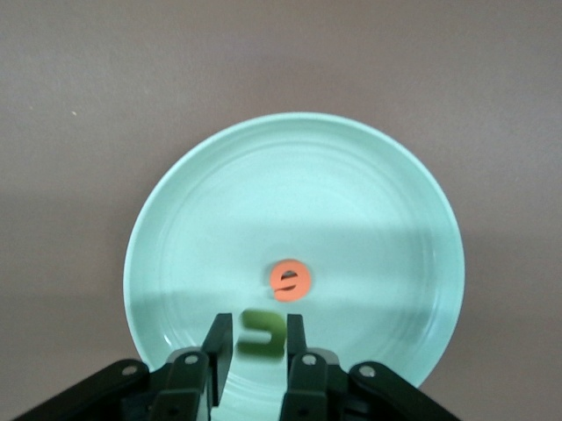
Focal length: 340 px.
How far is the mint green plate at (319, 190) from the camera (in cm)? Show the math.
Physical span ~ 19.0 cm
Edges: (132, 234), (463, 255)
Span in pixels = sqrt((463 - 132)**2 + (255 - 234)**2) = 332 px
Depth = focal length * physical span / span in pixels = 340 * 19.0 / 332 = 19.5 cm
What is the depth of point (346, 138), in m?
0.20
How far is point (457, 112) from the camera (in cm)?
21.8
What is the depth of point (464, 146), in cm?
22.1
